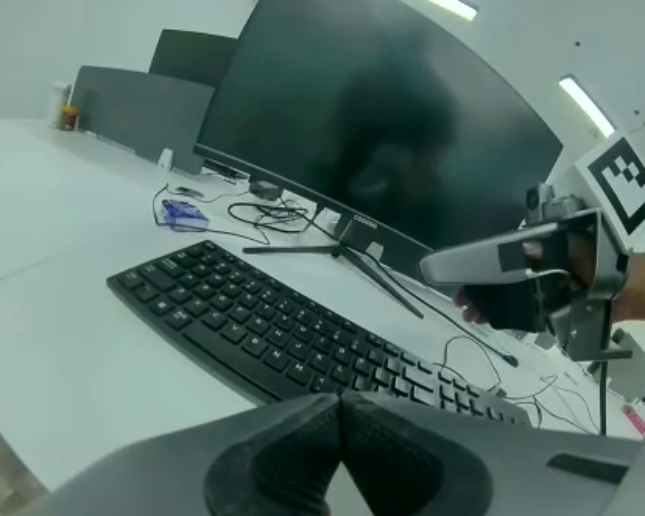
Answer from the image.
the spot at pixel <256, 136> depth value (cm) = 34
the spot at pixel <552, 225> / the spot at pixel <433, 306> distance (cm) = 42
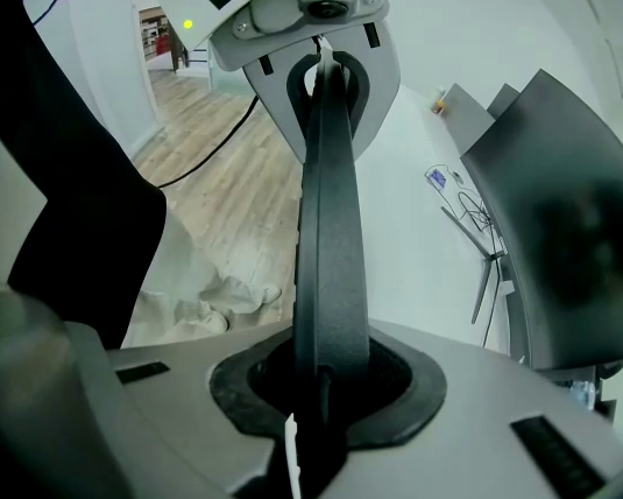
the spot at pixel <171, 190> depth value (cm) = 109
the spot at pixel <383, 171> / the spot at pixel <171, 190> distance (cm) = 142
